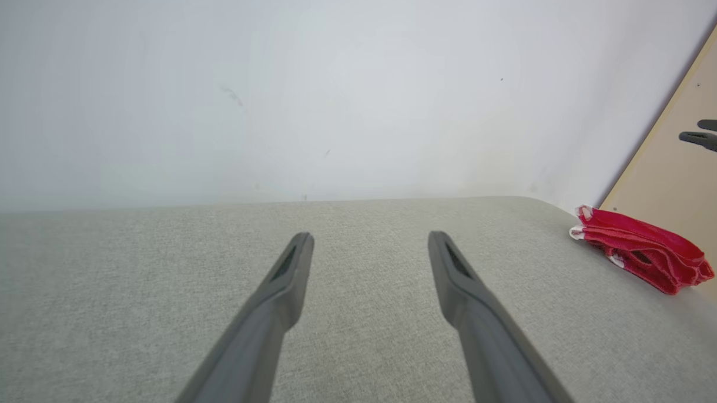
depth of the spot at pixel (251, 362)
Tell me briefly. The spot at pixel (251, 362) lies at roughly 6.0 centimeters from the camera.
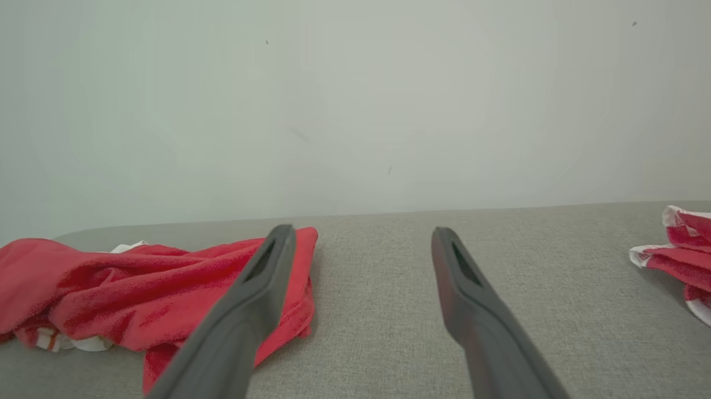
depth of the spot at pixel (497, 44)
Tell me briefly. The spot at pixel (497, 44) lies at roughly 51.9 centimeters from the camera.
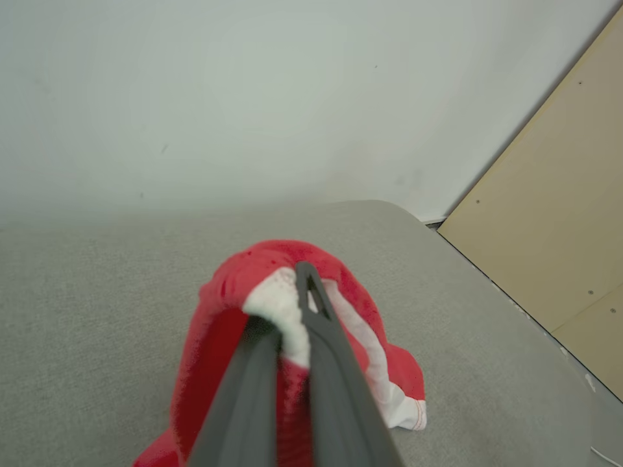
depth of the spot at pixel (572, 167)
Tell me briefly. The spot at pixel (572, 167) lies at roughly 118.2 centimeters from the camera.
